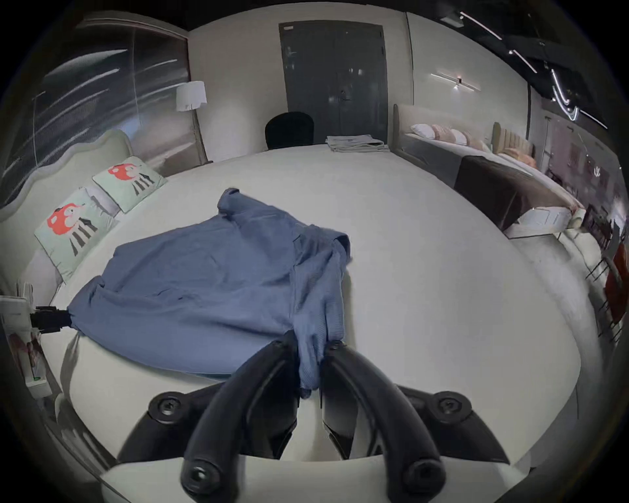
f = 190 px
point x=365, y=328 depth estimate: 7.2 inches
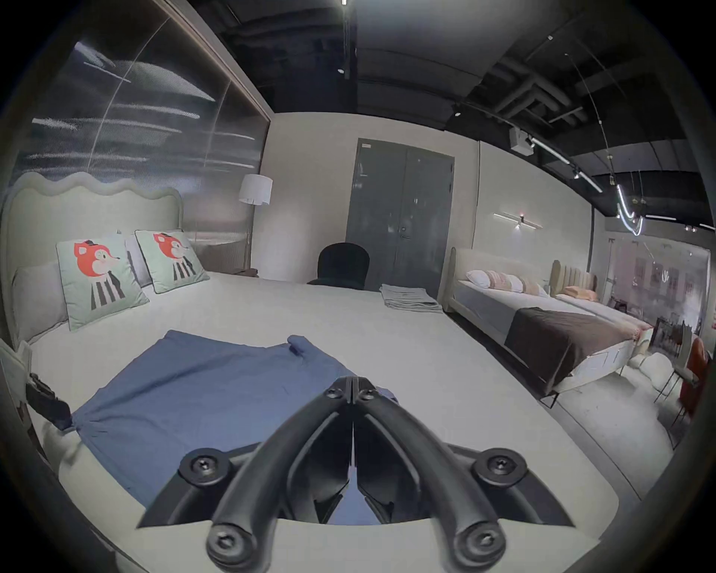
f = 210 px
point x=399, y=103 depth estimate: 80.3 inches
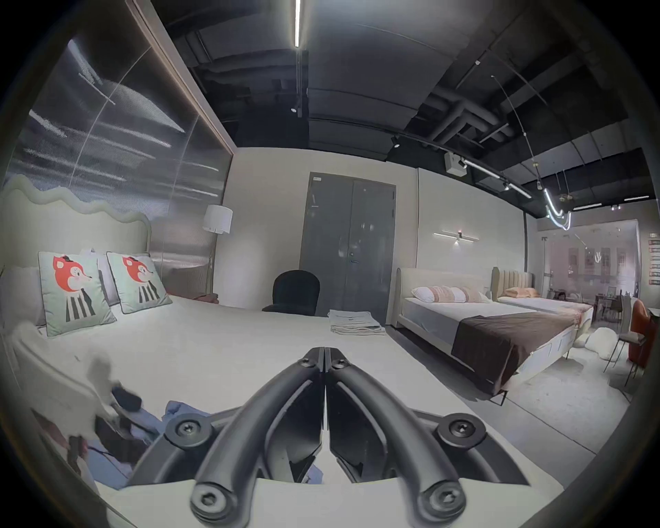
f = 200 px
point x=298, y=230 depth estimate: 112.4 inches
